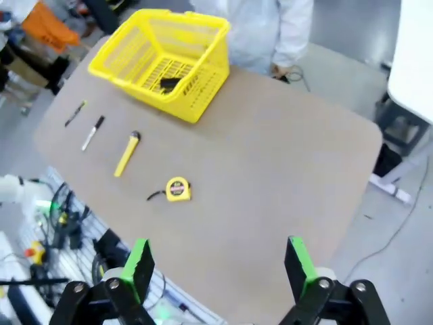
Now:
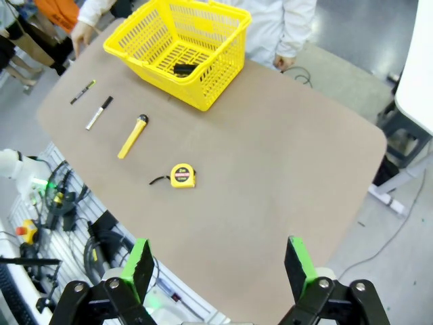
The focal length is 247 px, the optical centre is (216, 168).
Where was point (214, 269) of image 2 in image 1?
[215, 279]
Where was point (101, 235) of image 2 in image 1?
[106, 252]
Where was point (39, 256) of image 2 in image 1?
[49, 276]
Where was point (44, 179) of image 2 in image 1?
[47, 200]
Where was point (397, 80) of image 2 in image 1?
[390, 68]
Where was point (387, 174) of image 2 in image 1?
[390, 164]
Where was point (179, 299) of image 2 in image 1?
[187, 309]
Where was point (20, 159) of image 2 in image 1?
[22, 183]
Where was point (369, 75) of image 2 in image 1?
[362, 64]
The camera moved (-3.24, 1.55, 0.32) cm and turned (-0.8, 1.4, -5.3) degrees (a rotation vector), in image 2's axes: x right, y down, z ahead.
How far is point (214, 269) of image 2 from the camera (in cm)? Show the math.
In image 1: (215, 279)
Lens distortion: too large to triangulate
Estimated depth ~ 52.6 cm
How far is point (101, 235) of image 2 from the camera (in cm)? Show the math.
In image 1: (106, 252)
Lens distortion: too large to triangulate
Estimated depth ~ 74.4 cm
